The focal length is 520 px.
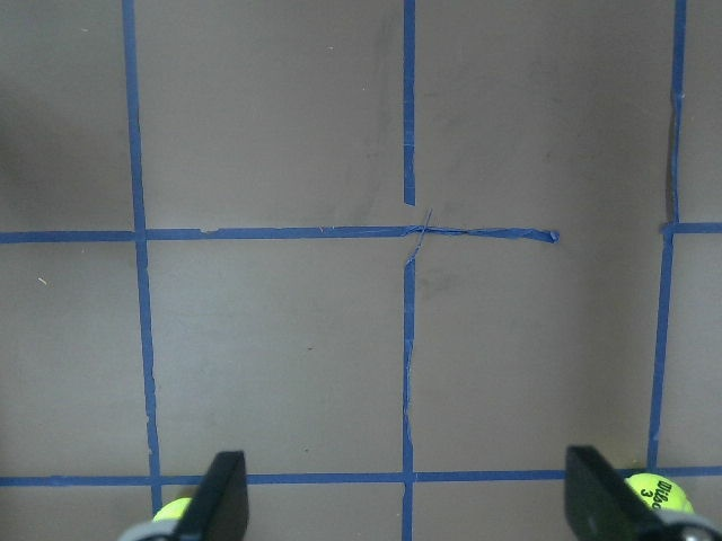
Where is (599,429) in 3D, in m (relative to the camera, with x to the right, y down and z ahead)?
(0.229, 0.152, 0.504)

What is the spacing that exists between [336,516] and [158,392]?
8.32 inches

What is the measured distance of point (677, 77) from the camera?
0.458 meters

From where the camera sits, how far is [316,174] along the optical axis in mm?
468

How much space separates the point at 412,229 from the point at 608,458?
0.970ft

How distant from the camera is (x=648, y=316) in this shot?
48.9cm

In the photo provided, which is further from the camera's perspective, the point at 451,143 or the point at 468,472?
the point at 468,472

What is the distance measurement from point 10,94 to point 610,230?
54.8 centimetres

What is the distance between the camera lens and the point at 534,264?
48.1 centimetres

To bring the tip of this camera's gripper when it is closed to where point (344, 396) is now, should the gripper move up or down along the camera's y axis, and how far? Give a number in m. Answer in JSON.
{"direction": "down", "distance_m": 0.060}

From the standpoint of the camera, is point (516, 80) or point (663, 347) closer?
point (516, 80)

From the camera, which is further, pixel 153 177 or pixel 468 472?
pixel 468 472

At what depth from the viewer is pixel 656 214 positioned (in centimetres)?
47.5

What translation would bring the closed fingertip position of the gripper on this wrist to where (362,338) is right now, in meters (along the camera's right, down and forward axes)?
(-0.012, 0.004, 0.329)

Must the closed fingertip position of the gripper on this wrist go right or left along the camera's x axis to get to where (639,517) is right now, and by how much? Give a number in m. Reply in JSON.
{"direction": "right", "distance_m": 0.046}

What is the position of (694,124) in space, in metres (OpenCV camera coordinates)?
(0.295, -0.132, 0.463)

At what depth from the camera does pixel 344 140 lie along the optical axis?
1.523 ft

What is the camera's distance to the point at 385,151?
1.528 feet

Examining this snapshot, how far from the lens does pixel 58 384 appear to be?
49.4cm

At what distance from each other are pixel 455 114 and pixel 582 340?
241 mm

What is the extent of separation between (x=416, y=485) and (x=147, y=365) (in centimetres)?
28.3

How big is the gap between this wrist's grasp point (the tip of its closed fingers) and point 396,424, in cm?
35.4

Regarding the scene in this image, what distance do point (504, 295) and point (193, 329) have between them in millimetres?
291

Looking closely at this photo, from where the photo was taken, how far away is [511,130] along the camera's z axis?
464mm

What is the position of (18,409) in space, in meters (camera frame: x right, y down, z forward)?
(-0.328, 0.131, 0.497)
